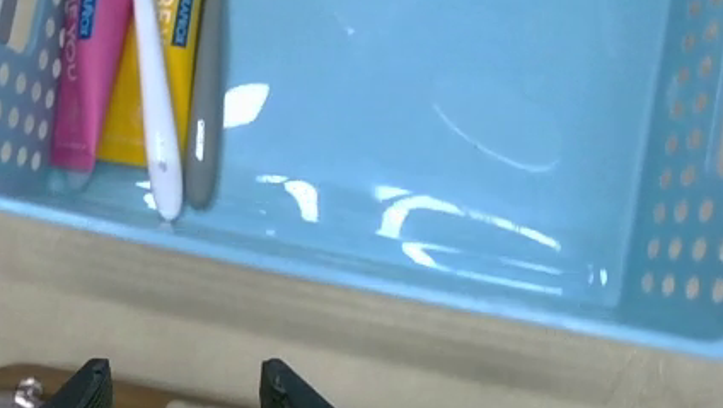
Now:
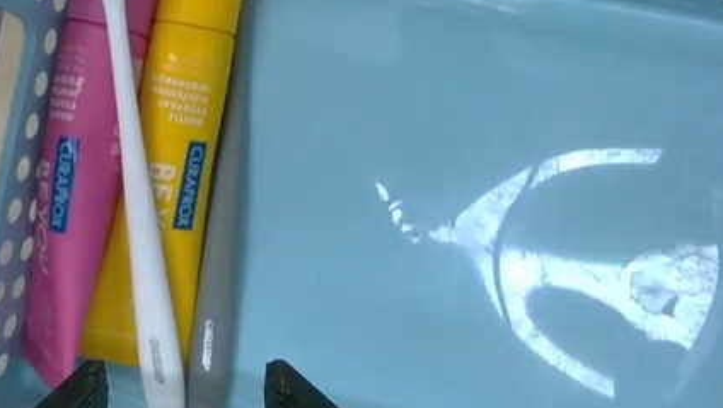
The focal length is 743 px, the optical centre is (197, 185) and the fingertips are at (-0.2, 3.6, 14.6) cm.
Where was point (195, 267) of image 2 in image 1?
[189, 77]
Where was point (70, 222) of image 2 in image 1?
[94, 32]
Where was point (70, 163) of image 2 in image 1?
out of view
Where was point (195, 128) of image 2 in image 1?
out of view
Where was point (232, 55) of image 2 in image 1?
out of view
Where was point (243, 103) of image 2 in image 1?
out of view
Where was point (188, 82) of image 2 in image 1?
out of view
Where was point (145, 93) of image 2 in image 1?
out of view
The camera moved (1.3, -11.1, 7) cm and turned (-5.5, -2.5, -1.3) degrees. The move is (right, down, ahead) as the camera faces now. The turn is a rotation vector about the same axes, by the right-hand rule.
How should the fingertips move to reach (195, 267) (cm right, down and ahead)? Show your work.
In image 1: (189, 77)
Lens distortion: small
Corrected for the turn = (189, 77) rotated by (5.5, 2.5, 1.3) degrees = (225, 3)
Disparity in y = 3 - 267 = -264 px
Pixels from centre = 3 - 185 = -182 px
Depth = (focal length · move down - pixels from centre · move ahead) / disparity = (743 · (-11.1) - (-182) · 7) / (-264) = (-8247.3 - (-1274)) / (-264) = -6973.3 / (-264) = 26.4 cm
Right of the camera = (x - centre x) · depth / focal length = (195 - 197) · 26.4 / 743 = -0.1 cm
Down from the camera = (y - centre y) · depth / focal length = (267 - 185) · 26.4 / 743 = 2.9 cm
Offset = (right, down, depth) - fingertips = (-0.1, 2.9, 26.4) - (-0.2, 3.6, 14.6) = (0.1, -0.7, 11.8) cm
Between the fingers? no
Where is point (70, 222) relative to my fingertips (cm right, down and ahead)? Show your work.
In image 1: (94, 32)
Lens distortion: small
Corrected for the turn = (94, 32) rotated by (5.5, 2.5, 1.3) degrees = (129, -45)
Disparity in y = -45 - 222 = -267 px
Pixels from centre = -45 - 185 = -230 px
Depth = (focal length · move down - pixels from centre · move ahead) / disparity = (743 · (-11.1) - (-230) · 7) / (-267) = (-8247.3 - (-1610)) / (-267) = -6637.3 / (-267) = 24.9 cm
Right of the camera = (x - centre x) · depth / focal length = (70 - 197) · 24.9 / 743 = -4.3 cm
Down from the camera = (y - centre y) · depth / focal length = (222 - 185) · 24.9 / 743 = 1.2 cm
Offset = (right, down, depth) - fingertips = (-4.3, 1.2, 24.9) - (-0.2, 3.6, 14.6) = (-4.1, -2.4, 10.3) cm
Between the fingers? no
